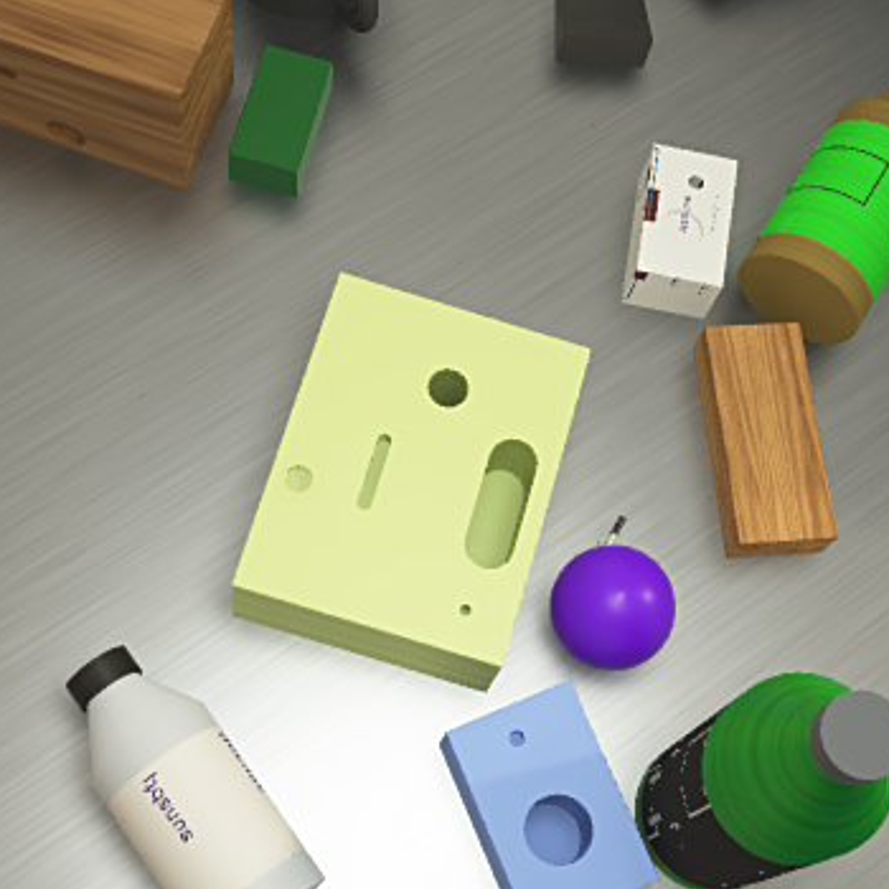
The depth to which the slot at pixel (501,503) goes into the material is 4 cm.
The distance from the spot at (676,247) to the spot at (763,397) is 8 cm.
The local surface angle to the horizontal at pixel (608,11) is 26 degrees.
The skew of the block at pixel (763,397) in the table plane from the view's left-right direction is 85 degrees.
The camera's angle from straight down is 21 degrees.
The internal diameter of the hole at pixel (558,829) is 3 cm.
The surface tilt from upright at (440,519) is 90 degrees.
